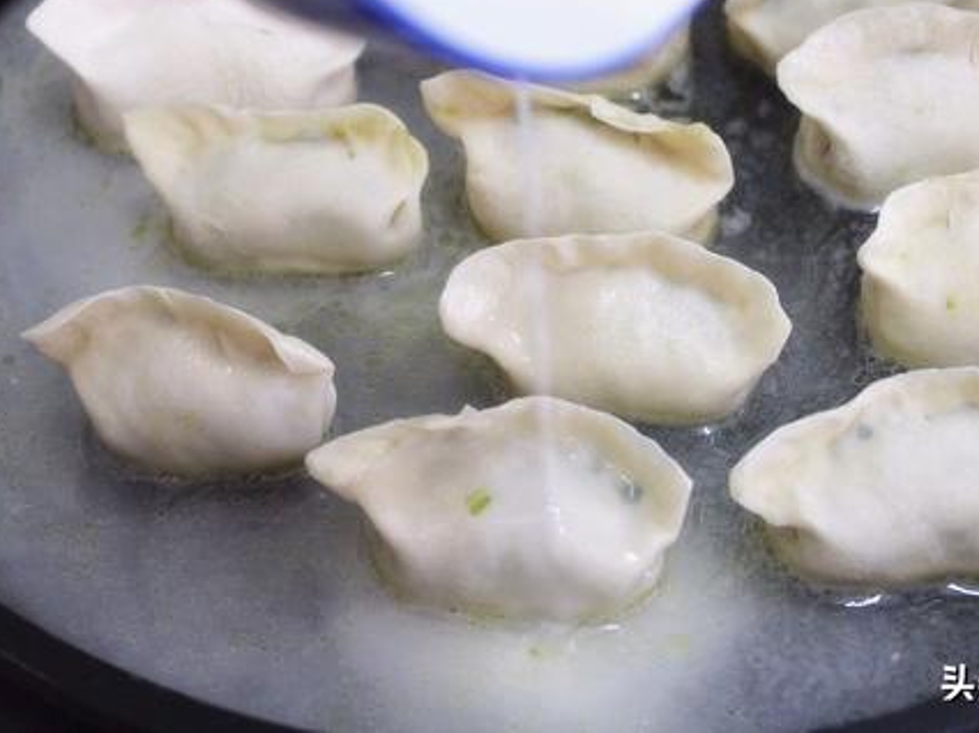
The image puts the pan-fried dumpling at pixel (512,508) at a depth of 21 inches.
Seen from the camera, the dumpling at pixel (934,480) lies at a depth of 21 inches.
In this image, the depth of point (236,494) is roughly 23 inches.
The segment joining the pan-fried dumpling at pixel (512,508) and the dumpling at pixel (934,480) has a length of 3 inches.
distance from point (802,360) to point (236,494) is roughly 5 inches
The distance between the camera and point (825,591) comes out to 22 inches.
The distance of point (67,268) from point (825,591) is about 7 inches.
